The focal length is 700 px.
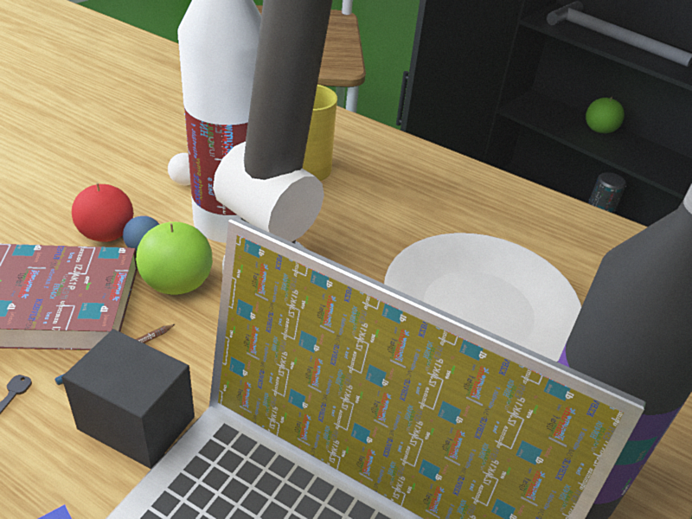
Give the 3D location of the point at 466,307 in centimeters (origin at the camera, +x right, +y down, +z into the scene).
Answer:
(12.9, 5.1, 74.7)

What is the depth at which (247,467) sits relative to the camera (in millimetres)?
573

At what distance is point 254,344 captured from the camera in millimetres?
559

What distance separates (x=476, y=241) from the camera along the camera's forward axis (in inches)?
31.81

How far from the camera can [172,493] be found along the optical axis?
0.552 metres

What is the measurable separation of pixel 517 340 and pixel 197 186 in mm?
378

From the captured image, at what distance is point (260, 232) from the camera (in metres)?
0.514

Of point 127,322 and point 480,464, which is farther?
point 127,322

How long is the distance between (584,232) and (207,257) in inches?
18.40

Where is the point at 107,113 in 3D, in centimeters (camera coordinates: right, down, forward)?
(-33.7, -20.6, 98.8)

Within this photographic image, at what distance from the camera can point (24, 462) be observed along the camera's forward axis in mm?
575

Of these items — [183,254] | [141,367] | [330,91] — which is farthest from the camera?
[330,91]

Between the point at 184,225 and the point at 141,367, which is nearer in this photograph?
the point at 141,367

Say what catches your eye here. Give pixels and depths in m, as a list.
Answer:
- ball (180, 169): 0.848 m
- box (131, 397): 0.544 m
- key (16, 389): 0.623 m
- plate (490, 288): 0.773 m

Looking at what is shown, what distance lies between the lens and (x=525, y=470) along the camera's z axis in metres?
0.478

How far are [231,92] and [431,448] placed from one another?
384mm

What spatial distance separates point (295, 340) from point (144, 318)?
0.771ft

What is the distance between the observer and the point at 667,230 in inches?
16.41
